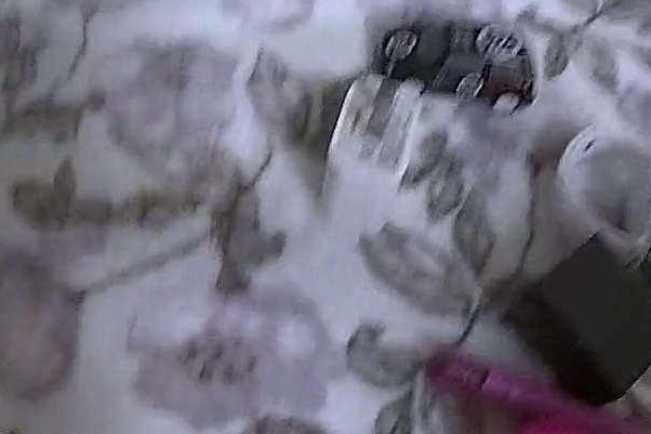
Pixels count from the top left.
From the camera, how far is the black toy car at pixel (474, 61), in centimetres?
Approx. 26.9 cm
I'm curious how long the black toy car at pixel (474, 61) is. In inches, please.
Approx. 2.7 in
